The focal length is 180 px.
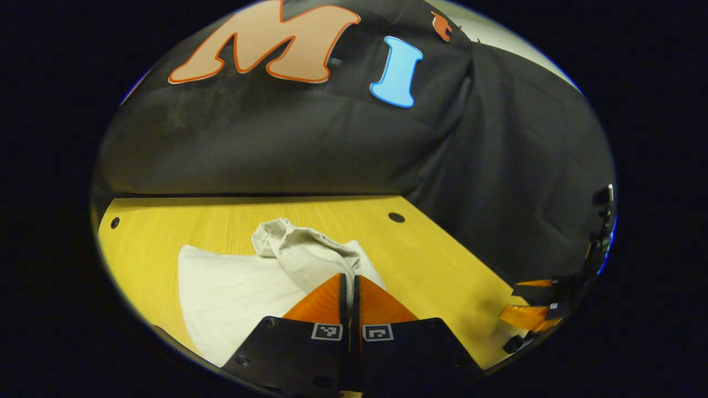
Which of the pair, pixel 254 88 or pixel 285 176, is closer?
pixel 254 88

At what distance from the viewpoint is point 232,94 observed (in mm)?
222

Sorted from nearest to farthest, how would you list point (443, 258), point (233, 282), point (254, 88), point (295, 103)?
point (233, 282) < point (254, 88) < point (295, 103) < point (443, 258)

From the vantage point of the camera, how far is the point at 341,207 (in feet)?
1.690

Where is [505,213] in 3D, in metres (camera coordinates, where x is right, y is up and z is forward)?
(0.681, -0.060, 0.578)

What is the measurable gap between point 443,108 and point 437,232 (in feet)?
1.608

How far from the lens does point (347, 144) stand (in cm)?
43.4

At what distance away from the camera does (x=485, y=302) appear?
26.6 cm

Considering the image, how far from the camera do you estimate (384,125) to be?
0.441 m

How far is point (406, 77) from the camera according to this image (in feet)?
1.209

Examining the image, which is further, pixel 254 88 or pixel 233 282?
pixel 254 88

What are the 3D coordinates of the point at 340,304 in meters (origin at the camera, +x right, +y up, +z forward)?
(-0.009, -0.076, 0.098)

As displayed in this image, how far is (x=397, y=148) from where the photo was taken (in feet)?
1.680

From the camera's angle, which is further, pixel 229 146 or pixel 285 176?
pixel 285 176

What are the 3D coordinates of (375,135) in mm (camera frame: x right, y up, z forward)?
(61, 207, 449)

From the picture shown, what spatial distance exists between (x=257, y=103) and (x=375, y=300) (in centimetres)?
40.7

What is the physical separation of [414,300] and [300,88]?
1.758 ft

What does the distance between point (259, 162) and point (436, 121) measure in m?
0.571

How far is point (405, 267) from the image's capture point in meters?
0.348

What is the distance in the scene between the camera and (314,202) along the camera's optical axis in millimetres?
501

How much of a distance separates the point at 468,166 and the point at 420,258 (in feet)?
1.703

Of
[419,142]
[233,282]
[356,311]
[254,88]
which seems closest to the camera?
[356,311]

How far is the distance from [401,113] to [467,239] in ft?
2.327
